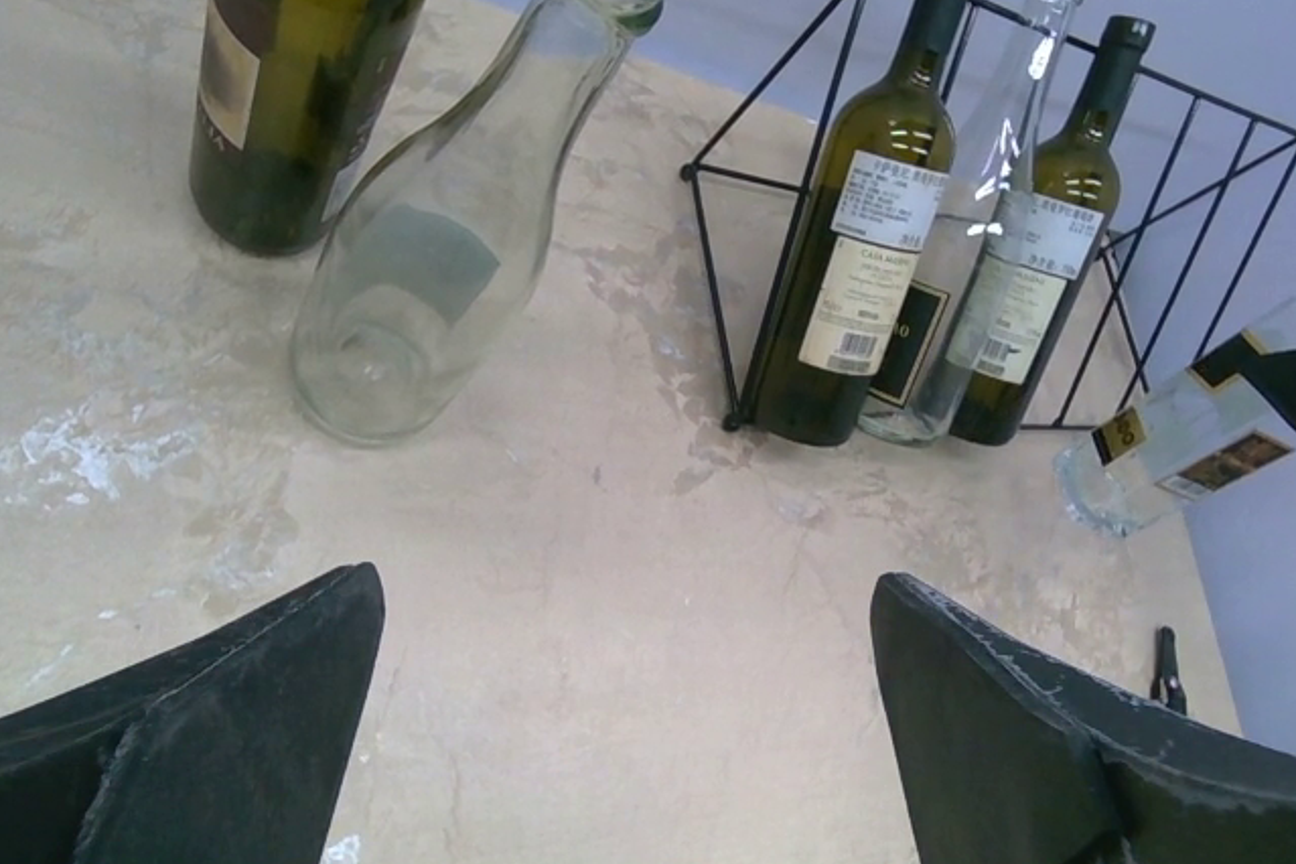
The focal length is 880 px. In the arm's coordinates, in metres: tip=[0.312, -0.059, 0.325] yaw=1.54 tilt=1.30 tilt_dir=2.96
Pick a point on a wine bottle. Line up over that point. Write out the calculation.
Wine bottle: pixel (875, 193)
Spot straight below the gripper: (305, 737)
Offset right in the image ~ 0.226 m
Offset up in the image ~ 0.288 m
Image right, in the arm's axes = (cos(yaw), sin(yaw)) = (cos(1.54), sin(1.54)) = (0.031, 1.000)
Image up, in the arm's axes = (-sin(yaw), cos(yaw)) = (-1.000, 0.031)
Move = offset right * image right + offset up * image up = 0.226 * (0.031, 1.000) + 0.288 * (-1.000, 0.031) = (-0.281, 0.235) m
Target = tip + move = (0.312, -0.059) + (-0.281, 0.235) = (0.031, 0.176) m
Distance to move = sqrt((-0.281)**2 + 0.235**2) = 0.366 m
Lined up already (within 0.02 m)? 0.366 >= 0.02, so no
